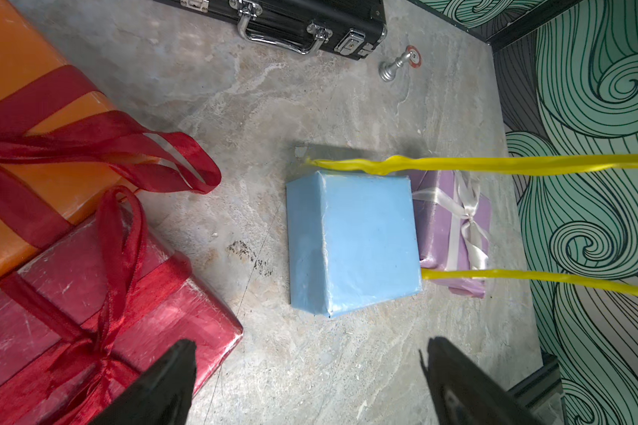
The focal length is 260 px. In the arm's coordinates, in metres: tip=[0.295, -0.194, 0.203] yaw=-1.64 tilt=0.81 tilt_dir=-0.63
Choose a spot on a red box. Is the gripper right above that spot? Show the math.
Red box: at (69, 304)
Where the gripper would land: (219, 288)
Offset right in the picture: about -0.100 m
Offset up in the picture: about 0.005 m, ignoring height (the point only appears below the landing spot because of the viewpoint)
Picture right, in the arm's axes = (cos(yaw), sin(yaw)) = (cos(-1.64), sin(-1.64)) = (-0.069, -0.998)
Picture up, in the arm's axes = (-sin(yaw), cos(yaw)) = (0.998, -0.069)
Move = offset right * picture right + offset up * picture up = -0.100 * (-0.069, -0.998) + 0.005 * (0.998, -0.069) = (0.012, 0.099) m
Goal = tip + move = (0.295, -0.194) + (0.012, 0.099) = (0.307, -0.095) m
Distance to move = sqrt(0.012^2 + 0.099^2) = 0.100 m
Lined up (within 0.02 m)? 0.100 >= 0.02, so no
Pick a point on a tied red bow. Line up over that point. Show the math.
Tied red bow: at (108, 143)
Where the gripper would land: (219, 288)
Offset right in the picture: about -0.089 m
Offset up in the picture: about 0.100 m
Picture right, in the arm's axes = (cos(yaw), sin(yaw)) = (cos(-1.64), sin(-1.64)) = (-0.069, -0.998)
Picture up, in the arm's axes = (-sin(yaw), cos(yaw)) = (0.998, -0.069)
Move = offset right * picture right + offset up * picture up = -0.089 * (-0.069, -0.998) + 0.100 * (0.998, -0.069) = (0.106, 0.082) m
Goal = tip + move = (0.295, -0.194) + (0.106, 0.082) = (0.401, -0.112) m
Distance to move = sqrt(0.106^2 + 0.082^2) = 0.134 m
Lined up already (within 0.02 m)? 0.134 >= 0.02, so no
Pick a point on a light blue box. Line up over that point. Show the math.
Light blue box: at (354, 241)
Where the gripper would land: (219, 288)
Offset right in the picture: about 0.114 m
Offset up in the picture: about 0.044 m
Picture right, in the arm's axes = (cos(yaw), sin(yaw)) = (cos(-1.64), sin(-1.64)) = (-0.069, -0.998)
Picture up, in the arm's axes = (-sin(yaw), cos(yaw)) = (0.998, -0.069)
Move = offset right * picture right + offset up * picture up = 0.114 * (-0.069, -0.998) + 0.044 * (0.998, -0.069) = (0.036, -0.117) m
Goal = tip + move = (0.295, -0.194) + (0.036, -0.117) = (0.331, -0.311) m
Distance to move = sqrt(0.036^2 + (-0.117)^2) = 0.122 m
Lined up already (within 0.02 m)? 0.122 >= 0.02, so no
